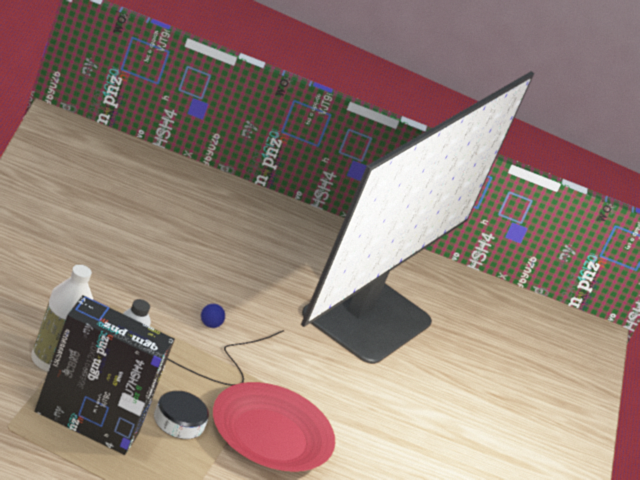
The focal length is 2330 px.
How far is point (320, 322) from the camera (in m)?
4.092
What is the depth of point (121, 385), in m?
3.595
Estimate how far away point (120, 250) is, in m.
4.085
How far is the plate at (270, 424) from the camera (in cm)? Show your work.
Actual size ≈ 20.8 cm
Edge pixels: (217, 398), (331, 455)
Size in pixels = √((331 - 217)² + (455 - 398)²) = 127 px
Distance from the camera = focal length × actual size / size in pixels = 2330 × 20.8 / 127 = 381.6 cm
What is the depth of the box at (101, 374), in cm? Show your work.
Actual size ≈ 16.7 cm
Edge pixels: (55, 352), (152, 398)
Size in pixels = √((152 - 55)² + (398 - 352)²) = 107 px
Distance from the camera = focal length × actual size / size in pixels = 2330 × 16.7 / 107 = 363.7 cm
